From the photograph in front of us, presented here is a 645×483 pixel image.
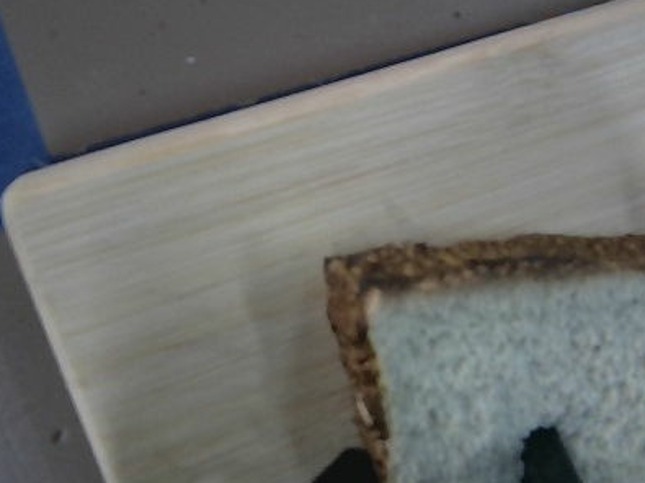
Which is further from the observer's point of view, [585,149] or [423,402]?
[585,149]

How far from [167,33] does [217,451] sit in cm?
7.6

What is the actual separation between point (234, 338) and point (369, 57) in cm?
5.8

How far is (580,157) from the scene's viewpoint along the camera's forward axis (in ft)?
0.486

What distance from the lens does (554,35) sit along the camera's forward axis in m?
0.143

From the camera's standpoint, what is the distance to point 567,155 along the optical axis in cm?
14.7

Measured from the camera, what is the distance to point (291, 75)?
0.463 ft

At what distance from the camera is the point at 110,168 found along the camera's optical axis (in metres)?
0.132

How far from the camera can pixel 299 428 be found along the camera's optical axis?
14.4 centimetres

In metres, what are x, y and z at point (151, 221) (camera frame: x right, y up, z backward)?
(-0.029, 0.004, -0.133)

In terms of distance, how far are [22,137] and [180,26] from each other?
0.108ft

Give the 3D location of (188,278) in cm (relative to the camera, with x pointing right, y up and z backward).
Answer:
(-2.3, -0.6, -13.5)

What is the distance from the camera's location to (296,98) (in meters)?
0.137

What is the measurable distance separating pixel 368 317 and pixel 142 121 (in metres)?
0.054

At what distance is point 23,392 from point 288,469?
0.050 metres

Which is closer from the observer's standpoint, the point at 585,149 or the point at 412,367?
the point at 412,367

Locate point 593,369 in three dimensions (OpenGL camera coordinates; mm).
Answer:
(50, -24, -138)

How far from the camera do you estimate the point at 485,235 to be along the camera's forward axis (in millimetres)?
147

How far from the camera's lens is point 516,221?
148 mm

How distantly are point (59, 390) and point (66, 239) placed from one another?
0.031m
